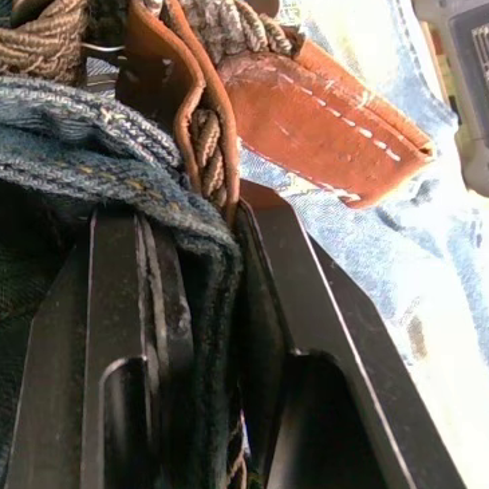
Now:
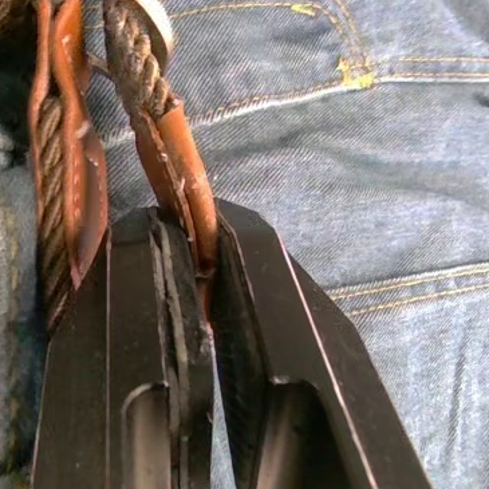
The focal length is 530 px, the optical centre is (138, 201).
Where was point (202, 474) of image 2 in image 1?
on the gripper
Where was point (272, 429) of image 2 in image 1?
on the gripper
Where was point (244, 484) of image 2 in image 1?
on the gripper
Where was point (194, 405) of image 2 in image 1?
on the gripper
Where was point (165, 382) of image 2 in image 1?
on the gripper
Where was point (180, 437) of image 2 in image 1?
on the gripper
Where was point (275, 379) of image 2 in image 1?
on the gripper
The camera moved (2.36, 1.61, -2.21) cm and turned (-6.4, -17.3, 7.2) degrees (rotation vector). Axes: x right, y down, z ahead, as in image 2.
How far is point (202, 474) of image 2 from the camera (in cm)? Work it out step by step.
Same point in image 1: it moves with the camera, so can't triangulate
Depth ≈ 6.9 cm
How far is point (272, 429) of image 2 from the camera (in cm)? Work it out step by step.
Same point in image 1: it moves with the camera, so can't triangulate
Depth ≈ 6.2 cm
